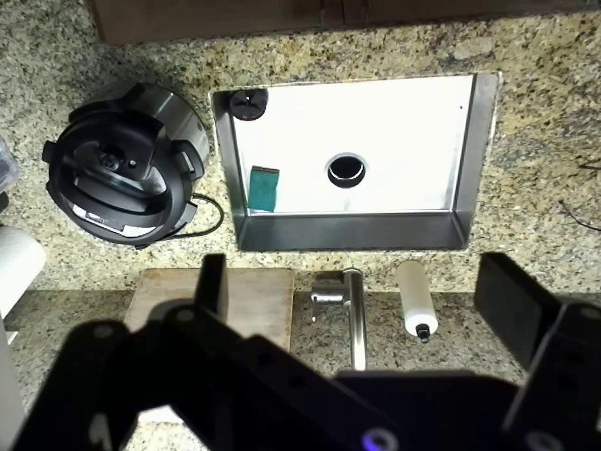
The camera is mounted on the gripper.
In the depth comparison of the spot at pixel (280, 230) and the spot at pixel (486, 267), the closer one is the spot at pixel (486, 267).
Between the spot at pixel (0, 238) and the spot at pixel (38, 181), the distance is 19 centimetres.
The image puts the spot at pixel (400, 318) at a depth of 107 centimetres.
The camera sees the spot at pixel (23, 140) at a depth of 95 centimetres.
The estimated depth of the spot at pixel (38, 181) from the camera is 101 centimetres.
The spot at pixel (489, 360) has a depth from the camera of 98 centimetres.
